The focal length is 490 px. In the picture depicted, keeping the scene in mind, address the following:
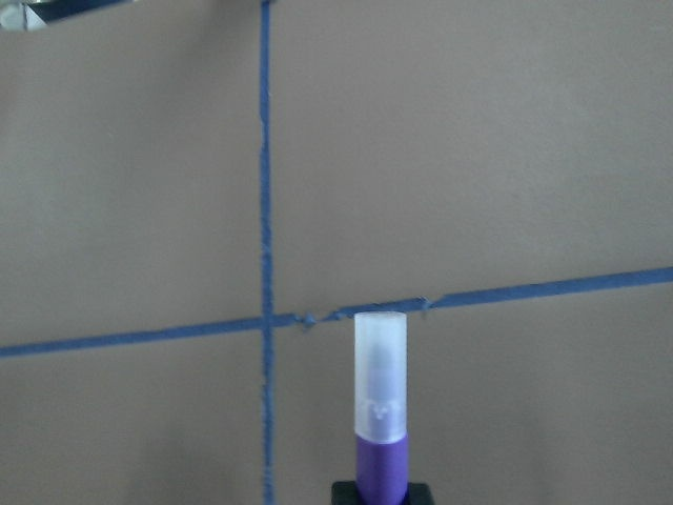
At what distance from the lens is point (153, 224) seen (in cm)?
44.9

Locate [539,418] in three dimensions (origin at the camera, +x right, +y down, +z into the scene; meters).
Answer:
(0.130, 0.108, 0.313)

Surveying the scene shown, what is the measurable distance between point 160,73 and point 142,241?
19.9 centimetres

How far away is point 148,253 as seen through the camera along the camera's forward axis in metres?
0.439

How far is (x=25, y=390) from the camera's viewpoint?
417 millimetres

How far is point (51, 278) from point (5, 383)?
9.8cm

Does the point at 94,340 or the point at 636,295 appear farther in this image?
the point at 94,340

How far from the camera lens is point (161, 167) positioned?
47.3cm

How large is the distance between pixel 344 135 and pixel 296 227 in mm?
96

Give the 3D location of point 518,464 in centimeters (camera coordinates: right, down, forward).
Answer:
(11.4, 13.5, 30.6)

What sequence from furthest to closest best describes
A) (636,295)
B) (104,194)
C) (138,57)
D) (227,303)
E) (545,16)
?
(138,57) > (104,194) > (545,16) > (227,303) > (636,295)

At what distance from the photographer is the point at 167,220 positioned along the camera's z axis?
0.447 m

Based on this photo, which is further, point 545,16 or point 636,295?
point 545,16

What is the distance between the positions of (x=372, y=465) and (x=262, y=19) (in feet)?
1.611

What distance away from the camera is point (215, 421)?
0.365 metres

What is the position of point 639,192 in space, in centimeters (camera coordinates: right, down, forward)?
(21.9, -4.3, 35.1)

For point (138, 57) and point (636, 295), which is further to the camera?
point (138, 57)

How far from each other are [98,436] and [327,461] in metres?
0.189

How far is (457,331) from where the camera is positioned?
0.346 m

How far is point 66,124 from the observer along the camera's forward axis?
1.740 ft

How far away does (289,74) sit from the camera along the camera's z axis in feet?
1.565

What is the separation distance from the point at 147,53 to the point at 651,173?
1.656 feet

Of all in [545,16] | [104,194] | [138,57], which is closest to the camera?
[545,16]
